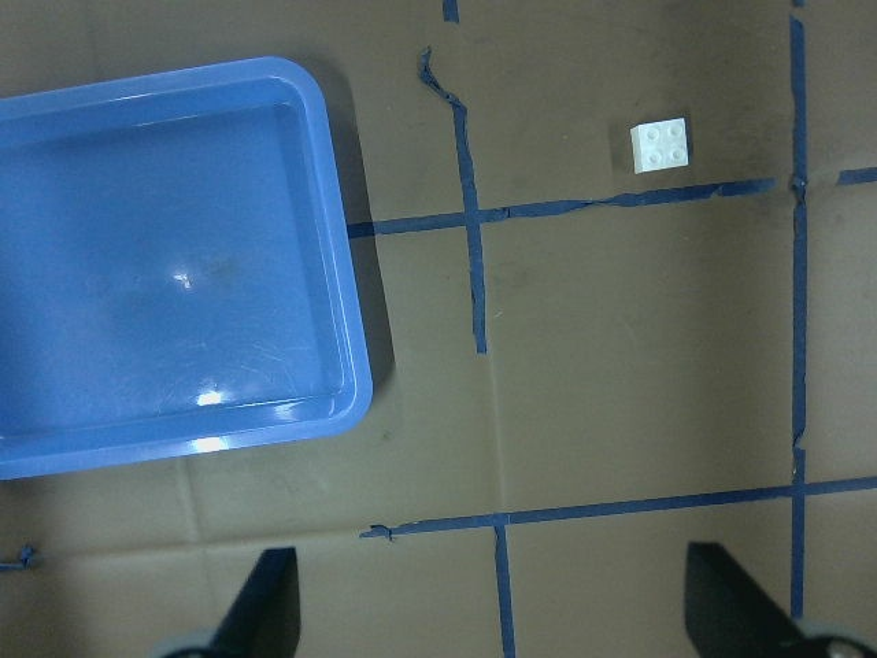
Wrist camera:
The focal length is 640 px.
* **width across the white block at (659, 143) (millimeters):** 34
